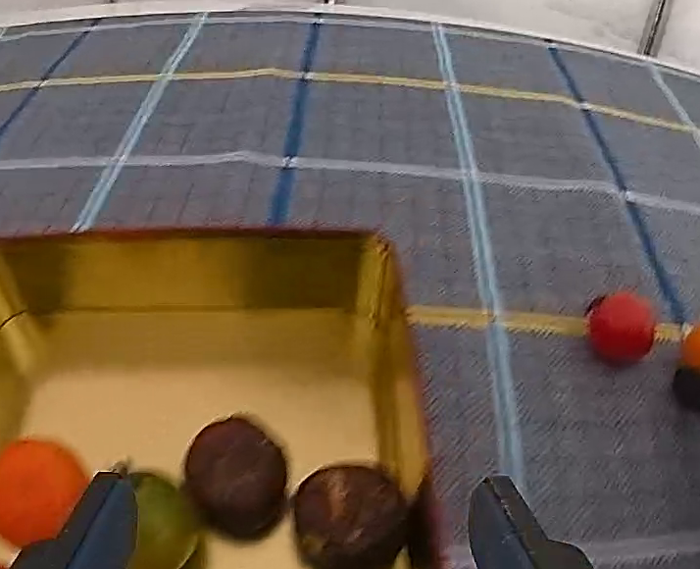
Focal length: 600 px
Please determine how far apart pixel 29,494 and pixel 310,417 are. Measure in meters.

Approximately 0.110 m.

Please determine how far apart pixel 396,210 and pixel 305,290 are. Measure in meters.

Approximately 0.090 m.

Please determine how far apart pixel 675,518 and pixel 415,132 are. Measure in meters.

Approximately 0.267 m.

Please report the distance between the lens and pixel 305,290. Measure in meters.

Approximately 0.252 m.

How far does the camera sit from pixel 675,518? Measure in meters.

Approximately 0.204 m.

What's the z-distance of pixel 310,417 from the camera? Measure in meters.

Approximately 0.230 m.

whats closer to the camera pixel 396,210 or pixel 415,132

Pixel 396,210.

